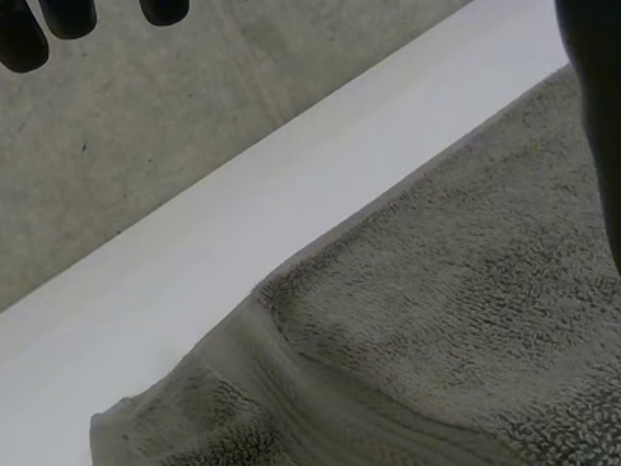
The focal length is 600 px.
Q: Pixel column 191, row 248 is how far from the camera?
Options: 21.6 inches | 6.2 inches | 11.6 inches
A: 21.6 inches
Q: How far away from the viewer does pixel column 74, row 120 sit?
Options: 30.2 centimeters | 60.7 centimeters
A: 60.7 centimeters
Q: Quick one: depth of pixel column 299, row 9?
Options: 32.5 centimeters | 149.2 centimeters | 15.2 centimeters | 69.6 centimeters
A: 69.6 centimeters
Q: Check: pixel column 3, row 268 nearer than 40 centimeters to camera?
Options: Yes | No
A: No
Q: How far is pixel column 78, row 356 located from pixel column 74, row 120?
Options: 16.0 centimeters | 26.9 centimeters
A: 26.9 centimeters
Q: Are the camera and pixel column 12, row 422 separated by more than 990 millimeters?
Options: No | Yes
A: No
